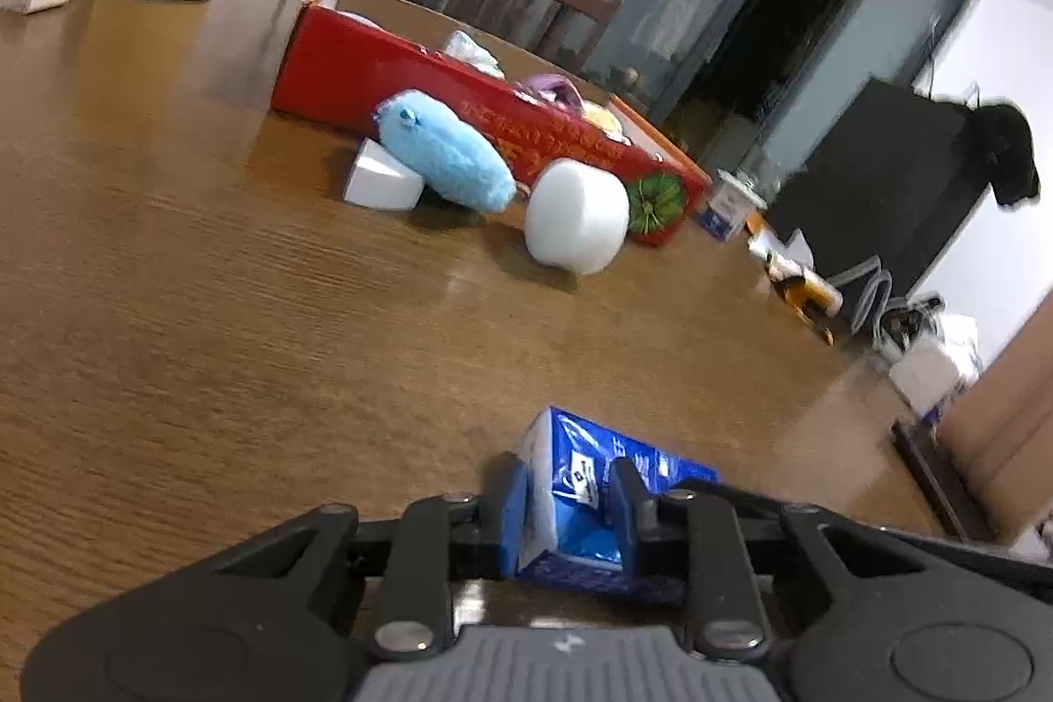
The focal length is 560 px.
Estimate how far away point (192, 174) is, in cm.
20.5
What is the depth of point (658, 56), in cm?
216.7
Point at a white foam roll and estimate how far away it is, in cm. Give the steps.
Pixel: (575, 225)
Edges: (563, 267), (591, 167)
Span in pixels = √((591 - 563)² + (267 - 167)²) = 104 px
Actual span ≈ 5.8 cm
Depth = focal length × actual span / span in pixels = 560 × 5.8 / 104 = 31.2 cm
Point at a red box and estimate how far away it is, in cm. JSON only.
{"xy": [341, 65], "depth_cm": 29.0}
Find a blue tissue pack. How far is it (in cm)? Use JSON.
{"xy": [571, 550], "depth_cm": 13.3}
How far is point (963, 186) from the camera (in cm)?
59.2
